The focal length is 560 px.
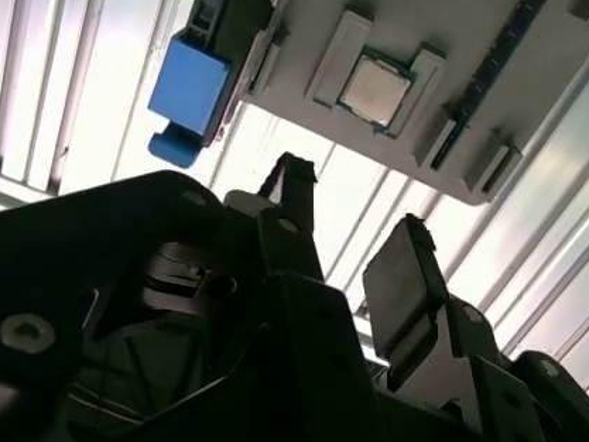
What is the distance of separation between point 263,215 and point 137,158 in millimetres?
286

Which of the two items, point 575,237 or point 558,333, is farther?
point 558,333

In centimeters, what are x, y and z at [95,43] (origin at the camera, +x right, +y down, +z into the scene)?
(-12.0, -10.7, 34.6)

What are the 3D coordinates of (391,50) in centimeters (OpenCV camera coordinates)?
(5.6, -9.8, 32.5)

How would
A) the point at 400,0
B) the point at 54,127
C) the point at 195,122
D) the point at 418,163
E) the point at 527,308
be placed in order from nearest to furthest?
the point at 195,122
the point at 400,0
the point at 418,163
the point at 54,127
the point at 527,308

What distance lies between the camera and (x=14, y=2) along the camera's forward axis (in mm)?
339

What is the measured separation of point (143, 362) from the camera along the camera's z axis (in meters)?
1.479

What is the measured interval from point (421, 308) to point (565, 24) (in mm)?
261

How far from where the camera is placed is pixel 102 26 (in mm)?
341

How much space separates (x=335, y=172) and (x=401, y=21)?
103 millimetres

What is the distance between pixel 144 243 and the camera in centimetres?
9.4

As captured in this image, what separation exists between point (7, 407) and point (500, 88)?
1.066 feet

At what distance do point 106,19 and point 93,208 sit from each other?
0.926 feet

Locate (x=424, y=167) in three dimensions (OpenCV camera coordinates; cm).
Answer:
(7.7, -3.2, 33.4)

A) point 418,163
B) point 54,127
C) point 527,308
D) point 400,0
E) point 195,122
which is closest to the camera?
point 195,122

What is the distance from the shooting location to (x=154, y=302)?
0.335 feet

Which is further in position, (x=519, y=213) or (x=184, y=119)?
(x=519, y=213)

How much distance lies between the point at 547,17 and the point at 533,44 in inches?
0.60

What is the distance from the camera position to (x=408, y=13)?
12.43 inches

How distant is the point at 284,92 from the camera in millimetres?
341

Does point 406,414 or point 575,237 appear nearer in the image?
point 406,414

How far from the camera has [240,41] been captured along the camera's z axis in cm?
18.5

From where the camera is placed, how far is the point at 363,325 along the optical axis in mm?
424
